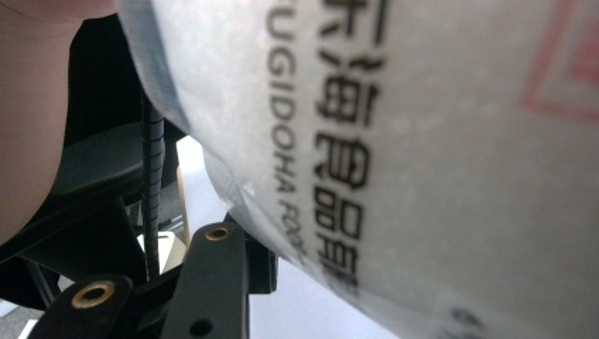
Looking at pixel [308, 304] and pixel [188, 317], the camera sits closer to pixel [188, 317].
Of pixel [342, 322] and pixel [140, 173], the lower depth value goes to pixel [342, 322].
The range from the camera to pixel [95, 168] is 25.4 centimeters.
Measured in 3D, the distance from pixel [188, 317] to pixel [308, 304] is 15.9 centimeters.
A string stretched from pixel [242, 256] to pixel [327, 302] would measure 14.2 centimeters.
In camera coordinates, pixel [242, 256] has a depth of 7.9 centimeters.
As far as I can tell, pixel [327, 302] is 20.1 centimeters from the camera.
